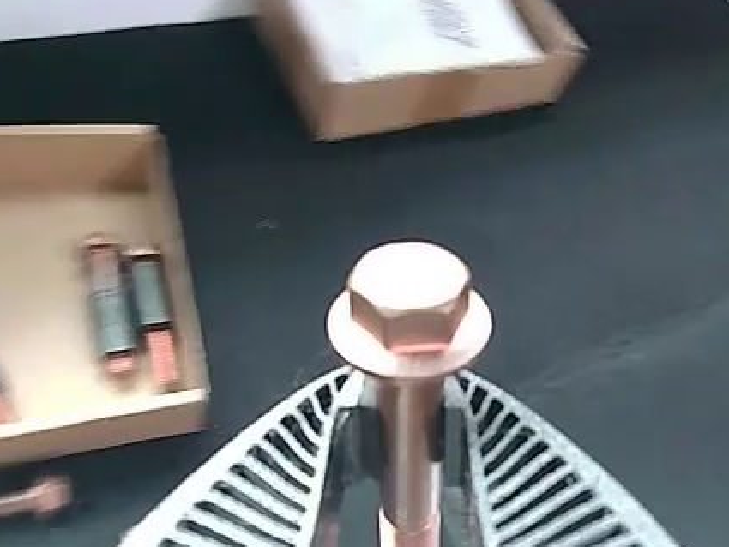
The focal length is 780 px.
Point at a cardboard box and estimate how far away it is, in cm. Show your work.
Location: (177, 282)
Edges: (70, 126), (74, 453)
Size in the image = √((74 − 70)² + (453 − 126)²) = 327 px
Physical size ≈ 15.5 cm
Distance from the camera = focal length × physical size / size in the image = 780 × 15.5 / 327 = 37.0 cm
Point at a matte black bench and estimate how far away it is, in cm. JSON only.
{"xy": [710, 249], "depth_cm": 55.8}
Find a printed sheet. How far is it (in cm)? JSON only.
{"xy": [403, 16], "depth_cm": 51.8}
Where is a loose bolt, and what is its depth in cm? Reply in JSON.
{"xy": [2, 503], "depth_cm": 32.4}
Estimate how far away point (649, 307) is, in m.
0.510
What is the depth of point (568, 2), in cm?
65.9
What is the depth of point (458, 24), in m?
0.535
